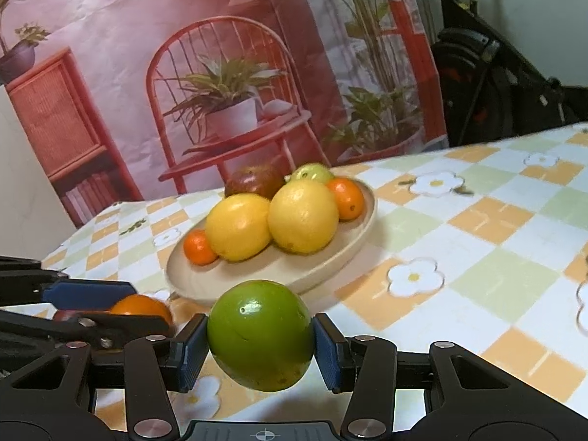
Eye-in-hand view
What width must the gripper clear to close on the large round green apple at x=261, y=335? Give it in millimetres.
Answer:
My estimate is 38 millimetres.
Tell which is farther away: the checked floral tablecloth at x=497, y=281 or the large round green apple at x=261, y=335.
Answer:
The more distant is the checked floral tablecloth.
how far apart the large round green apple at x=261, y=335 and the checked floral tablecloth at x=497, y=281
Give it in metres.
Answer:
About 0.164 metres.
